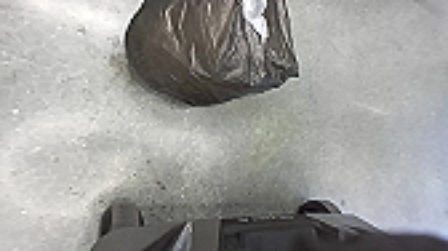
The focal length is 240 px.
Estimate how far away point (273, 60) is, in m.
0.51
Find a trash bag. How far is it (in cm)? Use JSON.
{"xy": [209, 57], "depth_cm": 43.4}
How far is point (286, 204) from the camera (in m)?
0.81
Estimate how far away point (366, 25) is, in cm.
107.4
